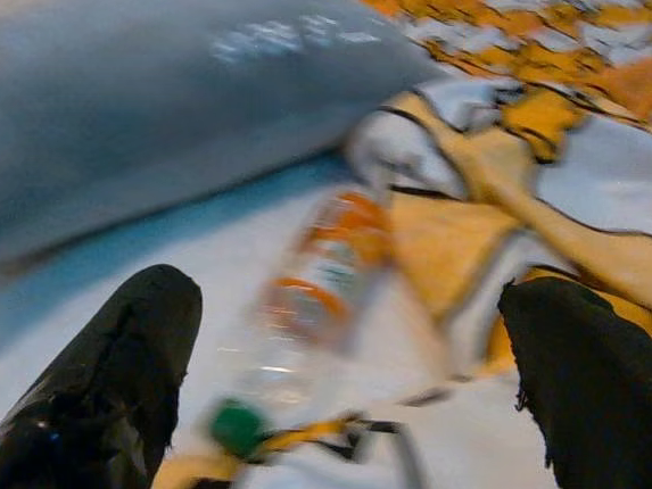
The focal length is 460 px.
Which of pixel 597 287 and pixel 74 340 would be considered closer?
pixel 74 340

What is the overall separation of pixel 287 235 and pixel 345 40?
6.19 inches

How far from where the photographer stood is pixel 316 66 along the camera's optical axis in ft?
1.135

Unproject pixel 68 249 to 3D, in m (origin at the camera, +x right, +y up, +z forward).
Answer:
(-0.201, -0.004, 0.355)

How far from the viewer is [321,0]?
361mm

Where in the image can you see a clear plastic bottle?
[306,299]

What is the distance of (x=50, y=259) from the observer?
348 millimetres

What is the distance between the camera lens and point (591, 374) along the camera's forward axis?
7.5cm

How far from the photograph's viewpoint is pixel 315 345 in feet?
0.921

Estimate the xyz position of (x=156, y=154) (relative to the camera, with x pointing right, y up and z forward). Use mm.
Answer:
(-118, 63, 317)

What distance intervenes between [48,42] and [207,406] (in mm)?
257

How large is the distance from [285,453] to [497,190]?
205 mm

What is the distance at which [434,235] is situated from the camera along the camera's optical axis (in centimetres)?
29.7

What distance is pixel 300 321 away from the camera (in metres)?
0.277

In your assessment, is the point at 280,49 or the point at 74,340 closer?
the point at 74,340

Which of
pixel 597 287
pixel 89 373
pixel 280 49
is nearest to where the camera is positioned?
pixel 89 373

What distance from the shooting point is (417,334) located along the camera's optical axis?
277 mm

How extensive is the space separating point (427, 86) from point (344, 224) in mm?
151
